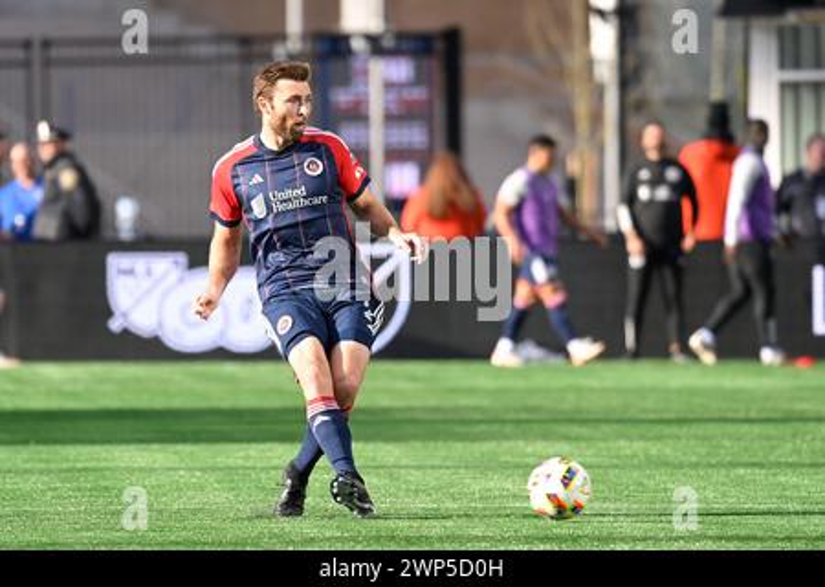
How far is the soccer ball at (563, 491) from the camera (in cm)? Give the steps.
Opposite edges: (526, 487), (591, 487)
Actual size ≈ 28.8 cm
Size in pixels = 591 - 526 = 65 px
Focal length ≈ 2720 px
Distance from the camera = focal length × actual size / size in pixels = 2720 × 28.8 / 65 = 1205.2 cm
